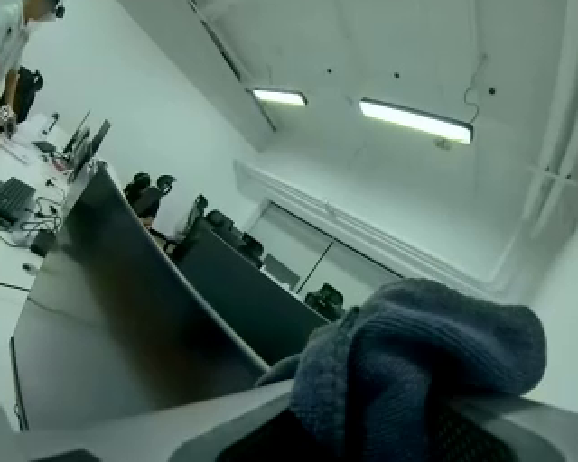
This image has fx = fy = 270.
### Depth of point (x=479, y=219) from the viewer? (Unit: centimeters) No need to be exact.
~269 centimeters

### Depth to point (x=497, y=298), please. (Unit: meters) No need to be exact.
~2.17 meters

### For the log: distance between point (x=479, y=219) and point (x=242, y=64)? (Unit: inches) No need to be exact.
~183 inches

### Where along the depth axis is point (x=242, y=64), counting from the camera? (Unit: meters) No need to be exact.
~4.65 meters

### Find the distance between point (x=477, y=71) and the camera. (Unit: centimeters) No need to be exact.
~179 centimeters

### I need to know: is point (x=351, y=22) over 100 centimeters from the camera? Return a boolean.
True

